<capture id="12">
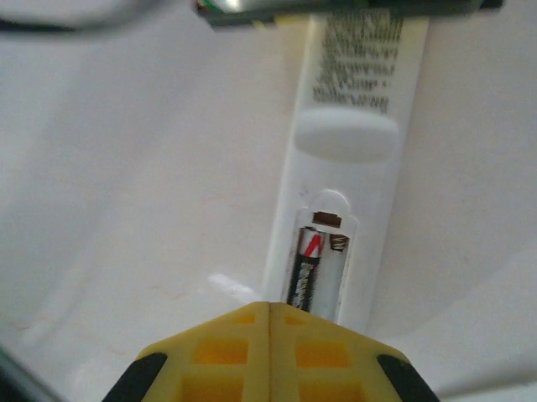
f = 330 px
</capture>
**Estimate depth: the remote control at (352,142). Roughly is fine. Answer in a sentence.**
The depth of the remote control at (352,142) is 13 centimetres.

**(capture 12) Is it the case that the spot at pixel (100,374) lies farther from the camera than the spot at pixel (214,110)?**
yep

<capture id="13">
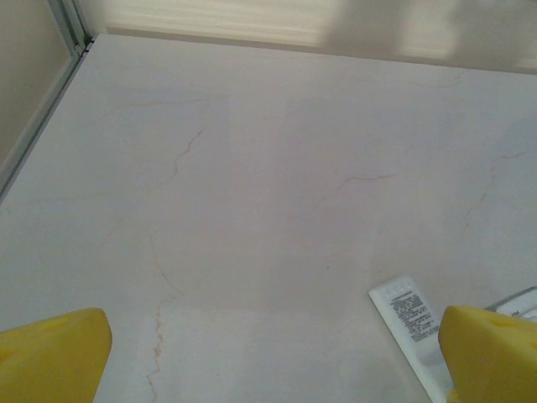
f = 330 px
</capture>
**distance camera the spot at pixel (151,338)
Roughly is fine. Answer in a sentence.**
The distance between the lens and the spot at pixel (151,338) is 30 centimetres.

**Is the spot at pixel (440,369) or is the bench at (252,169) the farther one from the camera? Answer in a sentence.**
Measured from the camera, the farther of the spot at pixel (440,369) and the bench at (252,169) is the bench at (252,169).

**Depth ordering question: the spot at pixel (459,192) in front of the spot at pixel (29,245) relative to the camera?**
nope

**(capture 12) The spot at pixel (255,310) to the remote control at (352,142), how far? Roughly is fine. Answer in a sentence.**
In the real scene, the spot at pixel (255,310) and the remote control at (352,142) are separated by 8 centimetres, point to point.

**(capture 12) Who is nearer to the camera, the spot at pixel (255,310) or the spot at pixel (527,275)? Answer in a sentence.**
Comparing the spot at pixel (255,310) and the spot at pixel (527,275), the smaller distance from the camera belongs to the spot at pixel (255,310).

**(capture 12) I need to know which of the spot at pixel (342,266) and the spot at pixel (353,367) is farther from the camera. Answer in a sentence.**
In terms of distance to the camera, between the spot at pixel (342,266) and the spot at pixel (353,367) the larger belongs to the spot at pixel (342,266).

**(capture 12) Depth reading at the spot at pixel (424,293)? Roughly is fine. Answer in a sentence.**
The depth of the spot at pixel (424,293) is 14 centimetres.

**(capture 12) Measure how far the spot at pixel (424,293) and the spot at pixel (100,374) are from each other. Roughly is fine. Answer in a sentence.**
The spot at pixel (424,293) and the spot at pixel (100,374) sit about 19 centimetres from each other.

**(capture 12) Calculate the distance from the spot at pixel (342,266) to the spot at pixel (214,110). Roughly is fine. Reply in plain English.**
Straight-line distance, the spot at pixel (342,266) to the spot at pixel (214,110): 10 centimetres.

